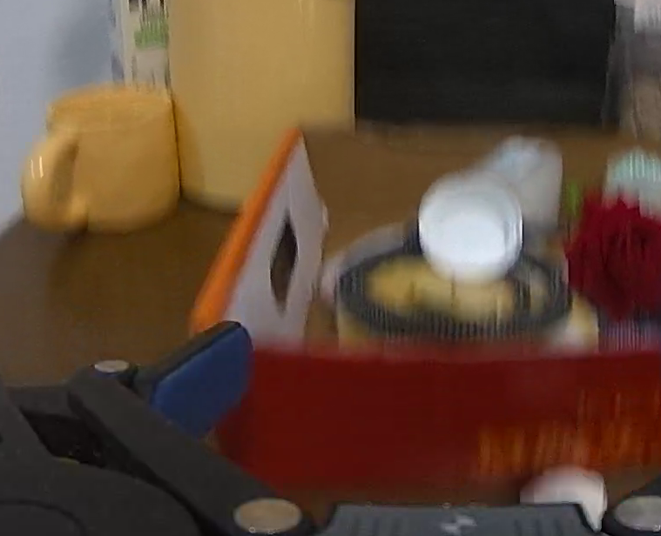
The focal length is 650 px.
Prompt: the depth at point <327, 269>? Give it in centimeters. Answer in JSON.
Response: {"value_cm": 38}

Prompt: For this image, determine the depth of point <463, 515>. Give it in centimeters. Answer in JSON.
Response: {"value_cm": 6}

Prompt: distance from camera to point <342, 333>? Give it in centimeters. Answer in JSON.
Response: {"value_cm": 23}

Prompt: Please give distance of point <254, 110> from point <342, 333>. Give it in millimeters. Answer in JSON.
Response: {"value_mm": 238}

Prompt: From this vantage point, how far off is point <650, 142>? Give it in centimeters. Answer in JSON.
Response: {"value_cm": 37}

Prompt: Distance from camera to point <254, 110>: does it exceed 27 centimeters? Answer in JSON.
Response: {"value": true}

